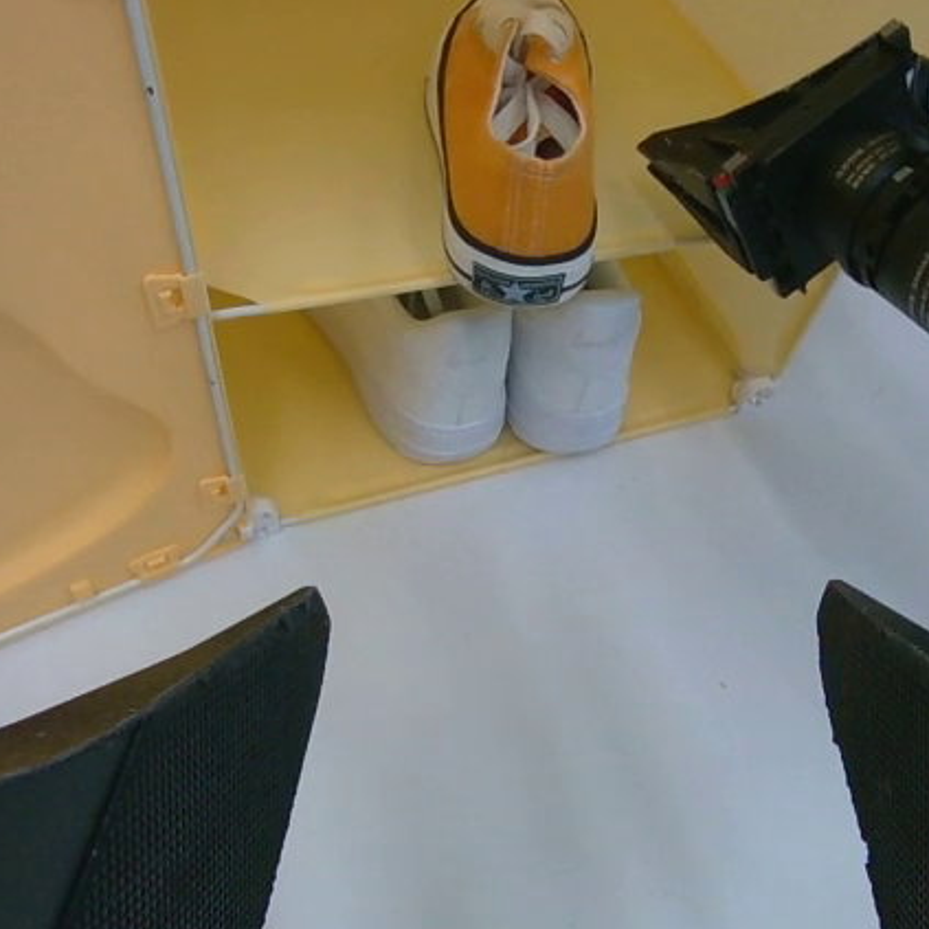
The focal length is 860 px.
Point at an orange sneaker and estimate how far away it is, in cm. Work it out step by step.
Location: (510, 80)
Opposite edges: (438, 149), (592, 140)
Apparent size = sqrt((592 - 438)^2 + (149 - 140)^2) = 154 px
Real size: about 6.6 cm
Depth = focal length * real size / apparent size = 860 * 6.6 / 154 = 36.9 cm
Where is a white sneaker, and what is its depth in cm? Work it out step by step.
Location: (569, 370)
Opposite edges: (512, 350), (630, 363)
Apparent size = sqrt((630 - 512)^2 + (363 - 350)^2) = 119 px
Real size: about 6.7 cm
Depth = focal length * real size / apparent size = 860 * 6.7 / 119 = 48.4 cm
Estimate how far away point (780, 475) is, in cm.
56.3
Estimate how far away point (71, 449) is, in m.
0.347
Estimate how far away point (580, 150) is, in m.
0.353
